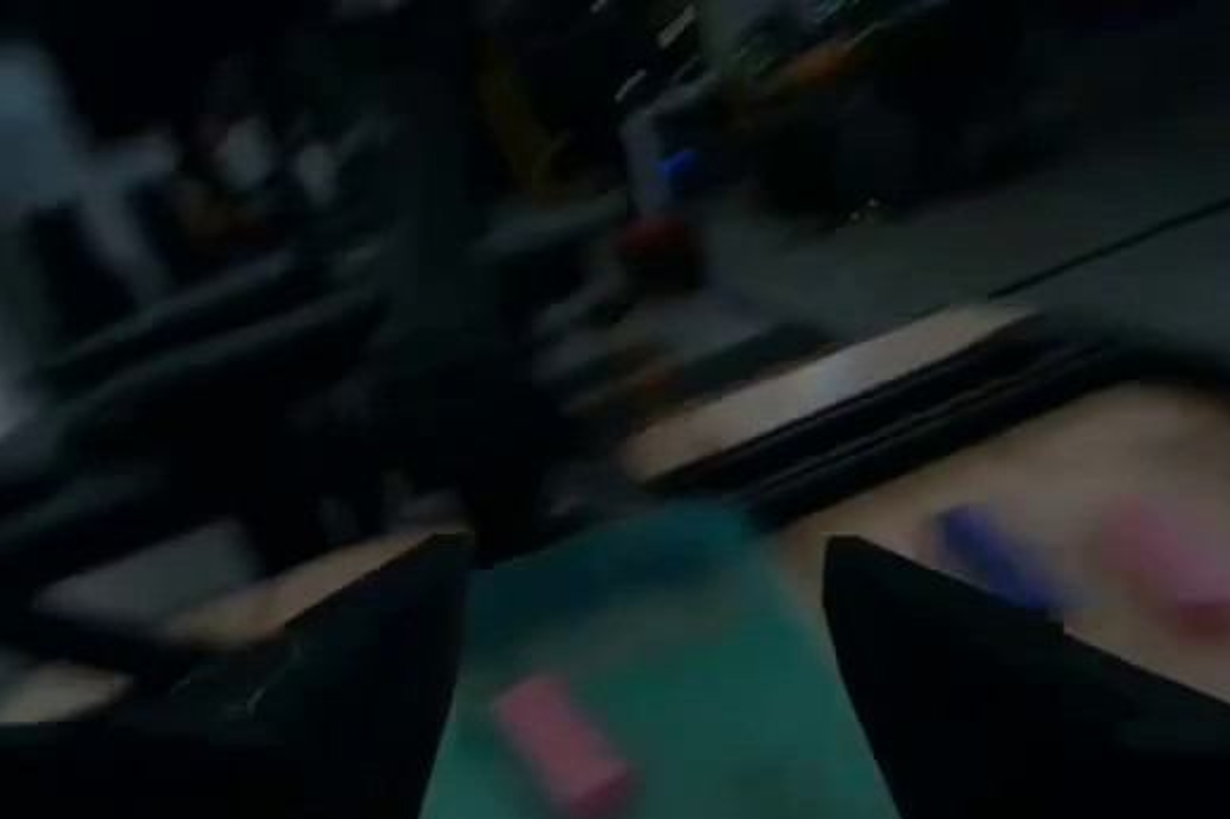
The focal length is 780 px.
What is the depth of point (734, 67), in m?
4.425
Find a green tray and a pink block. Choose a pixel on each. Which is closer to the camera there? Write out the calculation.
Green tray: pixel (651, 608), depth: about 37.3 cm
Pink block: pixel (582, 772), depth: about 28.8 cm
Comparison: 28.8 < 37.3
Closer to the camera: pink block
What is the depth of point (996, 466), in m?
0.407
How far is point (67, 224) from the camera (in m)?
4.420
